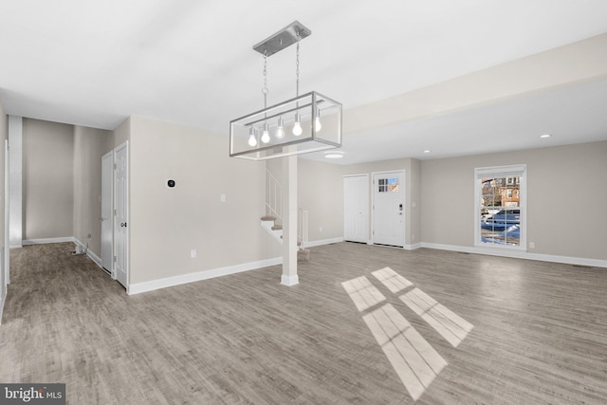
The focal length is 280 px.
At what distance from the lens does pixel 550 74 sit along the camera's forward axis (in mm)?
2289

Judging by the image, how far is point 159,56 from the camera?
2.39 meters

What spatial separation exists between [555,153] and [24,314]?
933cm

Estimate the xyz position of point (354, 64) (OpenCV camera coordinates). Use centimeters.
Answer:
(45, -123, 254)

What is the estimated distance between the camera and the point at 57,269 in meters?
5.36

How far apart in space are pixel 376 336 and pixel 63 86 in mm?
4124

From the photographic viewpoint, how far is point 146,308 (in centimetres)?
344

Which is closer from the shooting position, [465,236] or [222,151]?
[222,151]

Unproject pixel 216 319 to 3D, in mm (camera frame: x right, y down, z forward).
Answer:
(-962, 1294, 3154)

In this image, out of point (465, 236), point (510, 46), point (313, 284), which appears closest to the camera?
point (510, 46)

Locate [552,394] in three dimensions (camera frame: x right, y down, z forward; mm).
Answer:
(1682, 1294, 1922)

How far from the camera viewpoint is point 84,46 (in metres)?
2.23

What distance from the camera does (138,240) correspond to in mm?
4051

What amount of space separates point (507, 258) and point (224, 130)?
22.0 ft

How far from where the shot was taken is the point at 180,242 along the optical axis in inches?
175

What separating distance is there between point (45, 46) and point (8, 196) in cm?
264

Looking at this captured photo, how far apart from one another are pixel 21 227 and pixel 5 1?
8.92 m

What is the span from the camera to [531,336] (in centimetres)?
274

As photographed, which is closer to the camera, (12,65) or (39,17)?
(39,17)

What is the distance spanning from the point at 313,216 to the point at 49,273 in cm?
576

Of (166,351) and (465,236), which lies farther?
(465,236)

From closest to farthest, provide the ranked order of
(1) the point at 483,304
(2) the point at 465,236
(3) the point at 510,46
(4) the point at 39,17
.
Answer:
(4) the point at 39,17 < (3) the point at 510,46 < (1) the point at 483,304 < (2) the point at 465,236

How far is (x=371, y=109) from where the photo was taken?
351cm
